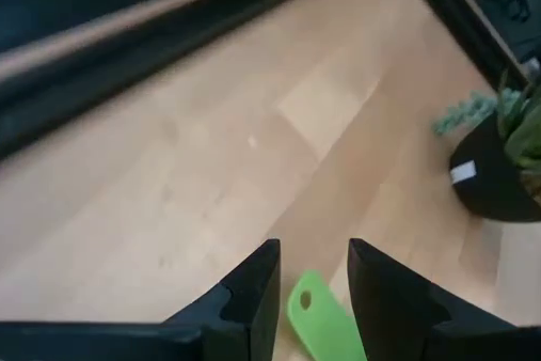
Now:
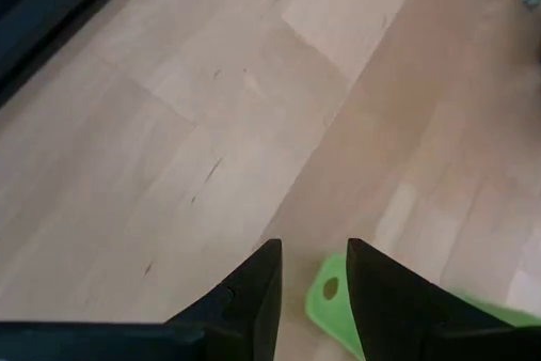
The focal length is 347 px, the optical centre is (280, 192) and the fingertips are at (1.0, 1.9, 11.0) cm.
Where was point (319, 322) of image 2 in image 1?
[298, 329]
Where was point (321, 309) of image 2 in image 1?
[300, 317]
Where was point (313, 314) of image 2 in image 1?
[293, 321]
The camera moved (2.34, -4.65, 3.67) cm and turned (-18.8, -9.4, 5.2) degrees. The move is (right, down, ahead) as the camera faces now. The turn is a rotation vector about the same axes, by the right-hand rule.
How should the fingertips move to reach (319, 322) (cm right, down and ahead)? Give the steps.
In image 1: (298, 329)
Lens distortion: small
Corrected for the turn = (298, 329) rotated by (18.8, 9.4, -5.2) degrees = (360, 206)
Disparity in y = 206 - 322 = -116 px
Pixels from centre = 206 - 192 = 14 px
Depth = (focal length * move down - pixels from centre * move ahead) / disparity = (347 * (-4.65) - 14 * 3.67) / (-116) = (-1613.55 - 51.38) / (-116) = -1664.93 / (-116) = 14.4 cm
Right of the camera = (x - centre x) * depth / focal length = (319 - 280) * 14.4 / 347 = 1.6 cm
Down from the camera = (y - centre y) * depth / focal length = (322 - 192) * 14.4 / 347 = 5.4 cm
From the fingertips = (right, down, depth) - fingertips = (1.6, 5.4, 14.4) - (1.0, 1.9, 11.0) = (0.6, 3.5, 3.4) cm
Would closing now pinch that exact spot? no
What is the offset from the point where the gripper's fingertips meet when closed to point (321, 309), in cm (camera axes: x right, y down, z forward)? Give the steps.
In image 1: (300, 317)
Lens distortion: small
Corrected for the turn = (300, 317) rotated by (18.8, 9.4, -5.2) degrees = (362, 195)
Disparity in y = 195 - 309 = -114 px
Pixels from centre = 195 - 192 = 3 px
Depth = (focal length * move down - pixels from centre * move ahead) / disparity = (347 * (-4.65) - 3 * 3.67) / (-114) = (-1613.55 - 11.01) / (-114) = -1624.56 / (-114) = 14.3 cm
Right of the camera = (x - centre x) * depth / focal length = (321 - 280) * 14.3 / 347 = 1.7 cm
Down from the camera = (y - centre y) * depth / focal length = (309 - 192) * 14.3 / 347 = 4.8 cm
From the fingertips = (right, down, depth) - fingertips = (1.7, 4.8, 14.3) - (1.0, 1.9, 11.0) = (0.7, 2.9, 3.3) cm
Would closing now pinch that exact spot? no
